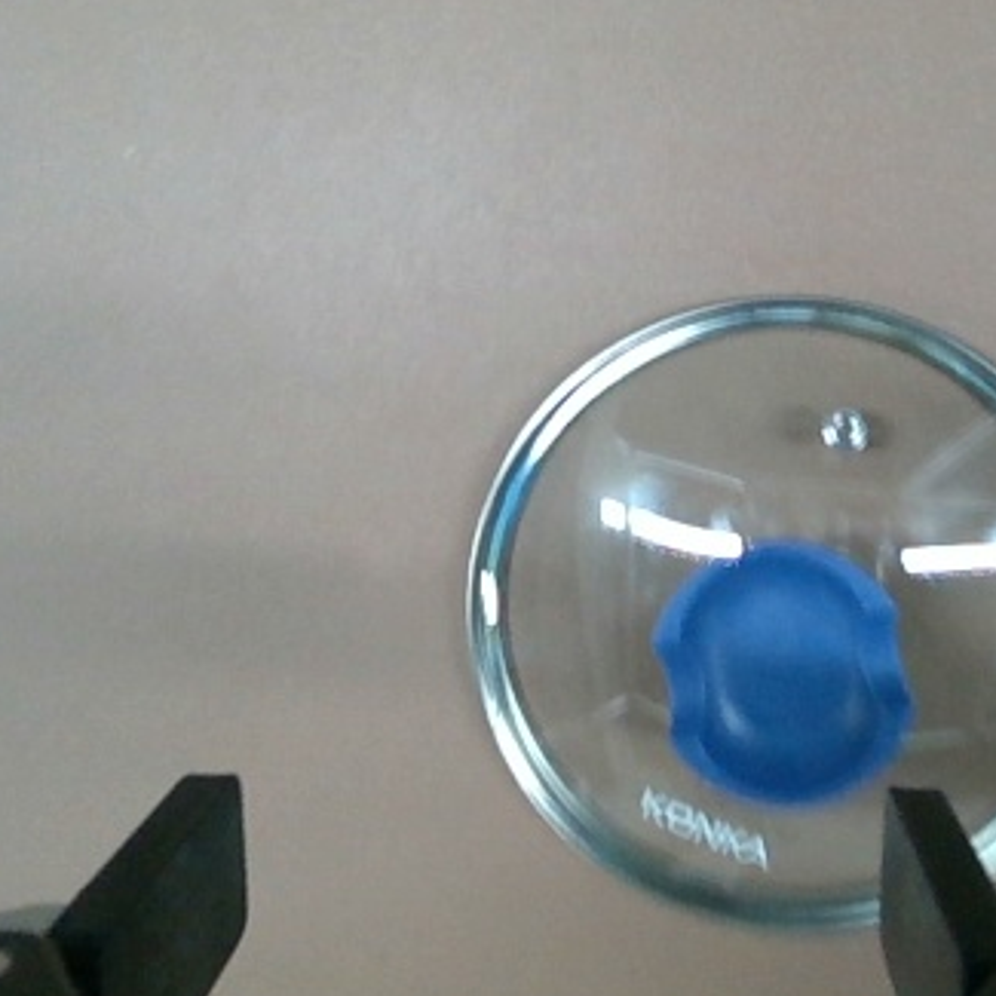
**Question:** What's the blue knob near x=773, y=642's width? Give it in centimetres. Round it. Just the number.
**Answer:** 5

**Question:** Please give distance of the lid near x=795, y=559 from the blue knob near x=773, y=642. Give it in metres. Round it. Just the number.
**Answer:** 0.02

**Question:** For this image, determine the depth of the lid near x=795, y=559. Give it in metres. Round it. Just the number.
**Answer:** 0.27

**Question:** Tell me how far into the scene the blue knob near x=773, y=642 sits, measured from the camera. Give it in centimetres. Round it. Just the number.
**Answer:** 27

